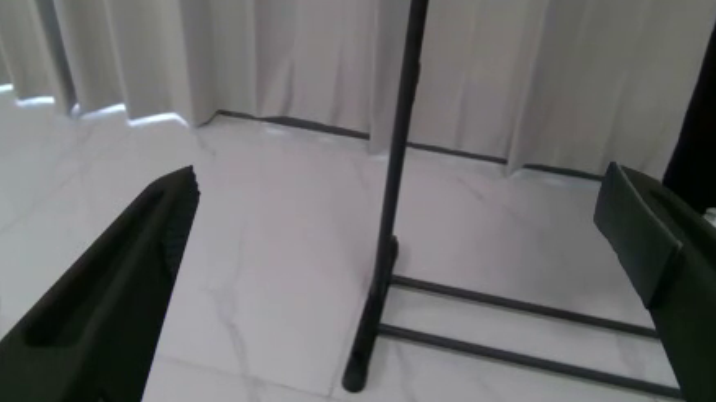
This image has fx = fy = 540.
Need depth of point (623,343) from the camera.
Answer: 104.2 centimeters
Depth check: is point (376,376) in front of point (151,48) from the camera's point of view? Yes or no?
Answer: Yes
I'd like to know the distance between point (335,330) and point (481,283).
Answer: 34.7 centimeters
